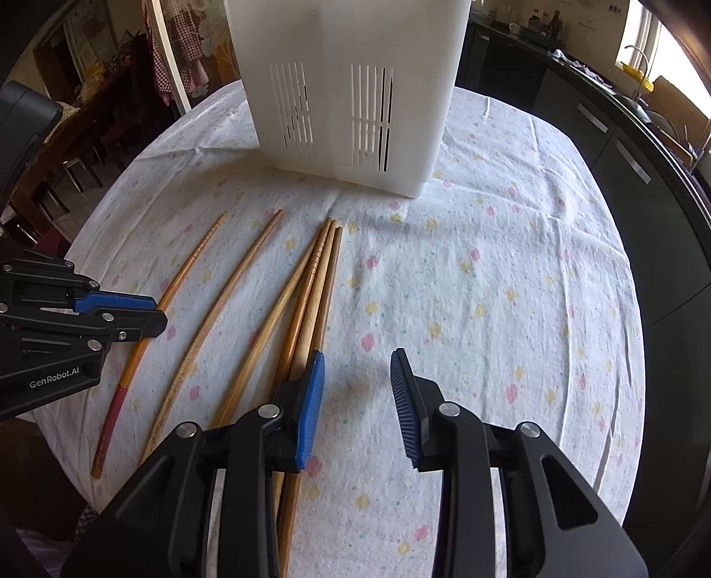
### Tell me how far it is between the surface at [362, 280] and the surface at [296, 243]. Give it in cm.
4.9 cm

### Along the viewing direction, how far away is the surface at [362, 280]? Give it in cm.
15.8 cm

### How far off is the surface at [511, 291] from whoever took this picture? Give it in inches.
6.0 in

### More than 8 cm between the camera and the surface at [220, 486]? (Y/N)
Y

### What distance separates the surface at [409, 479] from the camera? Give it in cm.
10.9 cm

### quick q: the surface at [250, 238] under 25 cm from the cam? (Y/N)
Y

